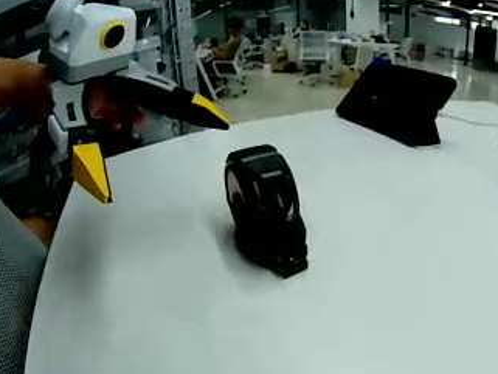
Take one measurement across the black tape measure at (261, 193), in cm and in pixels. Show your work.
Actual span ≈ 10.8 cm
Opposite edges: (252, 148), (279, 276)
Apparent span = sqrt((279 - 252)^2 + (276 - 148)^2) = 131 px
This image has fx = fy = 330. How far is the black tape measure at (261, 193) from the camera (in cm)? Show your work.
Distance from the camera = focal length * actual span / apparent span = 330 * 10.8 / 131 = 27.2 cm
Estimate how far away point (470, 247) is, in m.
0.286
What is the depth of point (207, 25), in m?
4.787
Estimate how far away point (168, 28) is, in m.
1.215
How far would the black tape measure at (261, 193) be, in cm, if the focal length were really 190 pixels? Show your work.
Distance from the camera = focal length * actual span / apparent span = 190 * 10.8 / 131 = 15.7 cm
